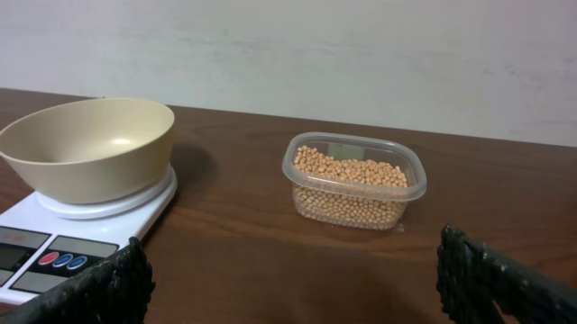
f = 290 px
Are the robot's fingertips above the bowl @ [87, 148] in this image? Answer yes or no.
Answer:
no
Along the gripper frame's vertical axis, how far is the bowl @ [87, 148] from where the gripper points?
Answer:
down by 7.2 cm
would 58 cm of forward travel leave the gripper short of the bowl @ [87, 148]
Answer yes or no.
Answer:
no
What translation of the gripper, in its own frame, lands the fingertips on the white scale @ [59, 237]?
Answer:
left by 22.3 cm, down by 11.5 cm, forward by 15.3 cm
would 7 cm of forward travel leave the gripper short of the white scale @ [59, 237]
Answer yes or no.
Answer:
yes
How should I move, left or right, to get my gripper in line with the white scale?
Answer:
left
